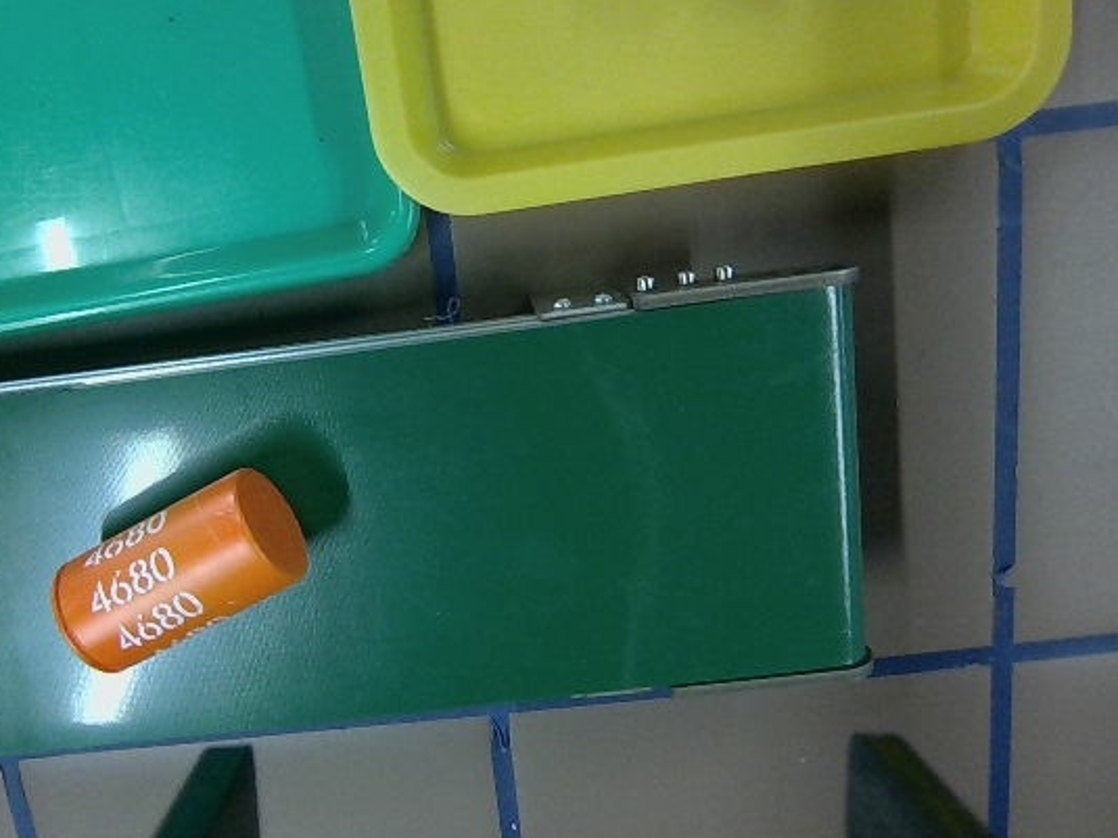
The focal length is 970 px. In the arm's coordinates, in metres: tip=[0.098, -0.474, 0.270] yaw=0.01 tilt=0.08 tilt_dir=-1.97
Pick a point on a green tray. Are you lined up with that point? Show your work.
Green tray: pixel (598, 504)
Going straight down, the gripper lands at: (524, 465)
Gap right in the picture ≈ 0.028 m
Gap up in the picture ≈ -0.016 m
Picture right, in the arm's axes = (cos(yaw), sin(yaw)) = (cos(0.01), sin(0.01)) = (1.000, 0.010)
Picture up, in the arm's axes = (-sin(yaw), cos(yaw)) = (-0.010, 1.000)
Move = gap right × picture right + gap up × picture up = 0.028 × (1.000, 0.010) + (-0.016) × (-0.010, 1.000) = (0.028, -0.016) m
Target = tip + move = (0.098, -0.474) + (0.028, -0.016) = (0.126, -0.490) m
Distance to move = √(0.028² + (-0.016)²) = 0.032 m
Lined up (within 0.02 m)? 0.032 ≥ 0.02, so no
